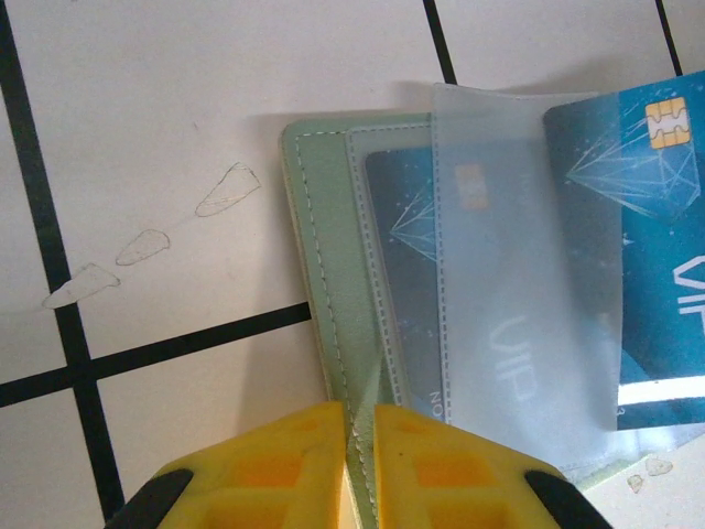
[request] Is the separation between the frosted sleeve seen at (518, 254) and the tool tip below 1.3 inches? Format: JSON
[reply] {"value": false}
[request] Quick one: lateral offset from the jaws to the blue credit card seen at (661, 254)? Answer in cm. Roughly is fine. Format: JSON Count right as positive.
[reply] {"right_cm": 8}
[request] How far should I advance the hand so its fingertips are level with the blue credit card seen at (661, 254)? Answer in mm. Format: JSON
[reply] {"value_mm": 29}
